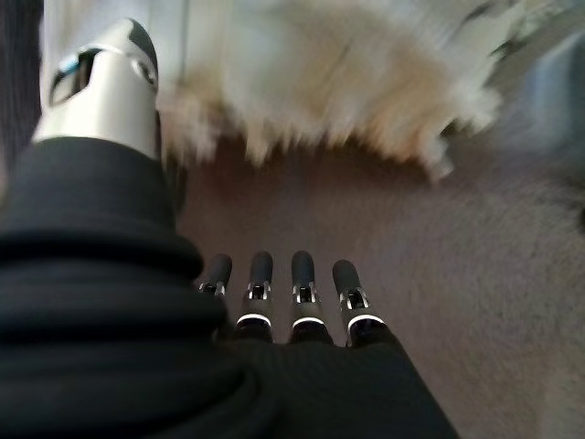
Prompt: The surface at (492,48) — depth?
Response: 21.7 centimetres

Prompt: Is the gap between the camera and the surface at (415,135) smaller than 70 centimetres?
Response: yes

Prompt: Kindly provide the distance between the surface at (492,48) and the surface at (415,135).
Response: 8.9 centimetres

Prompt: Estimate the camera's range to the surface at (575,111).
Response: 28.3 centimetres

